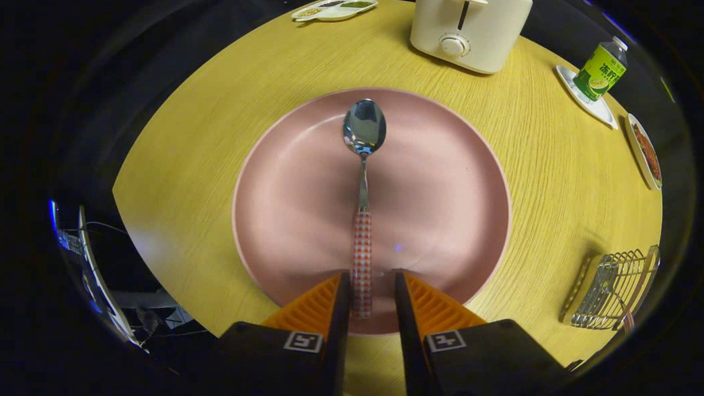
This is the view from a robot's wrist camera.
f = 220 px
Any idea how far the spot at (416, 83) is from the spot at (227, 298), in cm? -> Approximately 32.5 cm.
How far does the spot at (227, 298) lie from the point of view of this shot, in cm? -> Approximately 16.6 cm.
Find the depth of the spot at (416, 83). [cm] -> Approximately 20.9 cm.
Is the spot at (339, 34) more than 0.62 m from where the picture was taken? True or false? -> False.
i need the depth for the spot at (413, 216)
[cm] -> Approximately 16.3 cm.
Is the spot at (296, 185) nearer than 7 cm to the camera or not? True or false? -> False.
